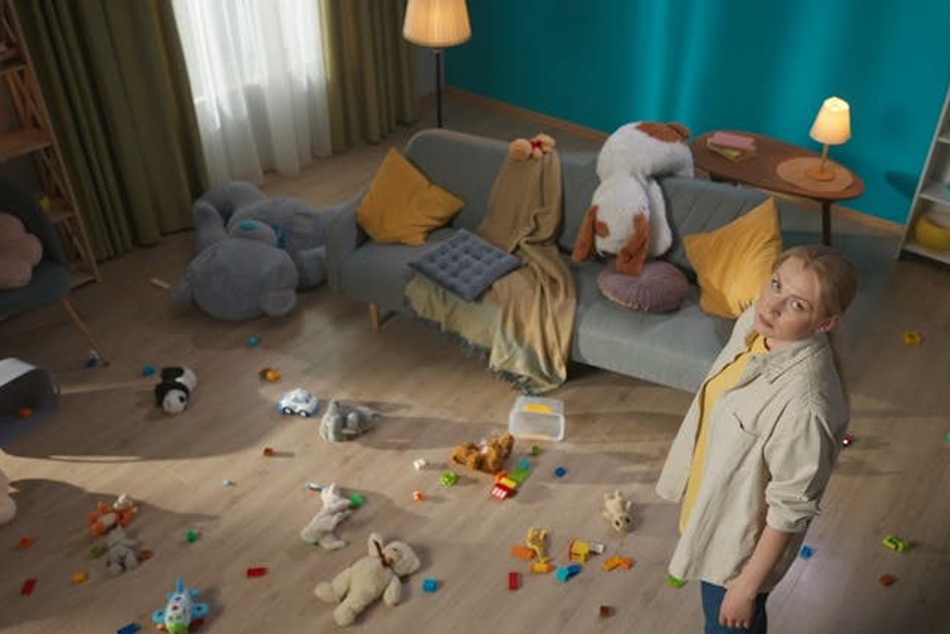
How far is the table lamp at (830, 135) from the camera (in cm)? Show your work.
Endpoints: (844, 99), (812, 176)
Real size ≈ 38.5 cm
Apparent size = √((844 - 812)² + (176 - 99)²) = 83 px
Focal length ≈ 900 px
Depth = focal length × real size / apparent size = 900 × 38.5 / 83 = 417.5 cm
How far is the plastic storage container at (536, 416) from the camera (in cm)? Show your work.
Endpoints: (508, 419), (565, 419)
Real size ≈ 22.1 cm
Apparent size = 565 - 508 = 57 px
Depth = focal length × real size / apparent size = 900 × 22.1 / 57 = 348.9 cm
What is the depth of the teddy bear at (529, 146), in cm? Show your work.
Endpoints: (508, 152), (556, 142)
Real size ≈ 20.8 cm
Apparent size = √((556 - 508)² + (152 - 142)²) = 49 px
Depth = focal length × real size / apparent size = 900 × 20.8 / 49 = 382.0 cm
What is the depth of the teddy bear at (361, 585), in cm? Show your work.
Endpoints: (333, 621), (413, 547)
Real size ≈ 33.8 cm
Apparent size = √((413 - 333)² + (621 - 547)²) = 109 px
Depth = focal length × real size / apparent size = 900 × 33.8 / 109 = 279.1 cm
